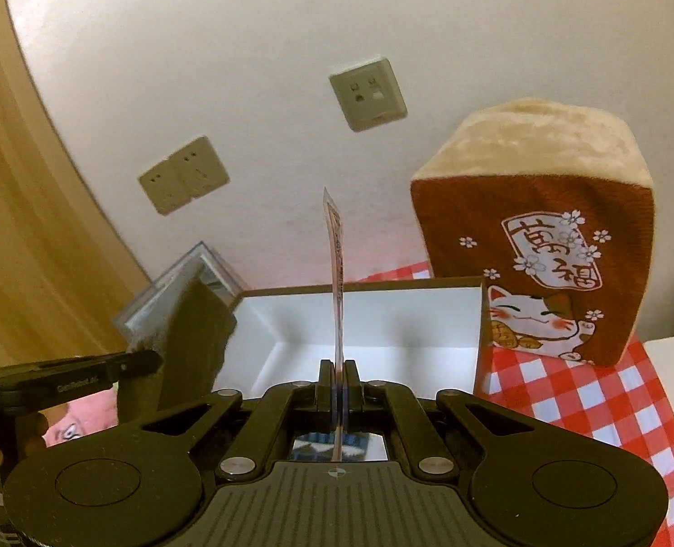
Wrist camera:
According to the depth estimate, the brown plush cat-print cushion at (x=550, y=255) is 258 millimetres from the camera.
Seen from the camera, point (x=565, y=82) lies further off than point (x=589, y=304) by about 105 millimetres.
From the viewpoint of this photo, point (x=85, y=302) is 503 millimetres away.
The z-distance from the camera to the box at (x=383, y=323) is 419 millimetres.
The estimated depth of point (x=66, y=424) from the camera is 353 millimetres.
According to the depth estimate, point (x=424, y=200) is 311 millimetres from the camera.
